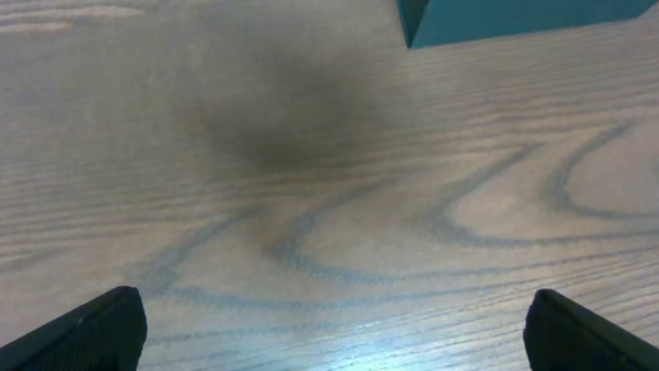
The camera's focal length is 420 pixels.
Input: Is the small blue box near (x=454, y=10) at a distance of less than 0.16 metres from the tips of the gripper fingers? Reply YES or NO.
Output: NO
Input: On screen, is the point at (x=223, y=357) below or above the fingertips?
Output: below
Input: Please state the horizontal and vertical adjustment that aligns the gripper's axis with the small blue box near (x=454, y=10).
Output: 0.086 metres to the right, 0.041 metres up
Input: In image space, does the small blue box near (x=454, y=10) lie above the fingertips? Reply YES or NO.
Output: YES
